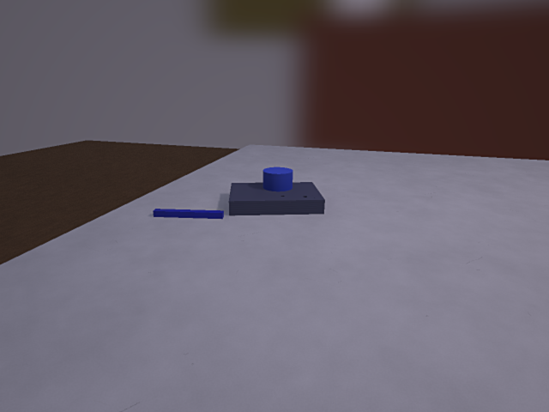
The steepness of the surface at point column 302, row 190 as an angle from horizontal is 0°.
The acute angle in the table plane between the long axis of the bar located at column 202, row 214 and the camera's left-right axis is 3°.
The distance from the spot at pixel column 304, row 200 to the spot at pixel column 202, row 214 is 12.6 cm.
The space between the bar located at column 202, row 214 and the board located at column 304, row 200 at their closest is 0.7 cm.
